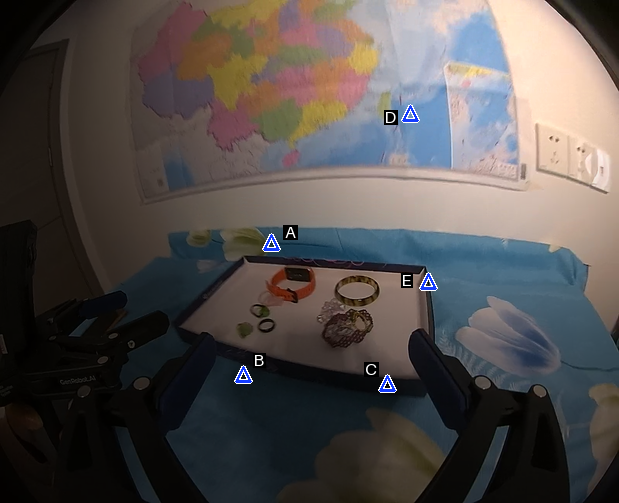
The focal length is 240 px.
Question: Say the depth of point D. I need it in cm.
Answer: Roughly 29.1 cm.

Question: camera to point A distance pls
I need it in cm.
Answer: Roughly 46.5 cm from the viewpoint.

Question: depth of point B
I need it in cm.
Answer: Somewhere near 22.5 cm.

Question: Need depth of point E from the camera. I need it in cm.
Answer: I'd say 27.4 cm.

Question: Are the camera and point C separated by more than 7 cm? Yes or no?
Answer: Yes

